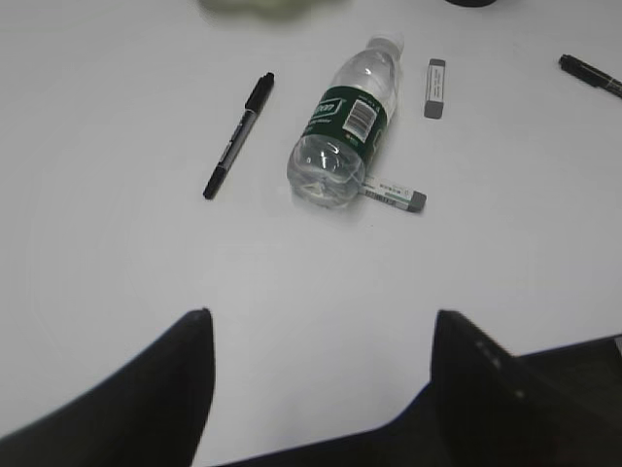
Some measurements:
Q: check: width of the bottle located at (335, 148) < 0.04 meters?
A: no
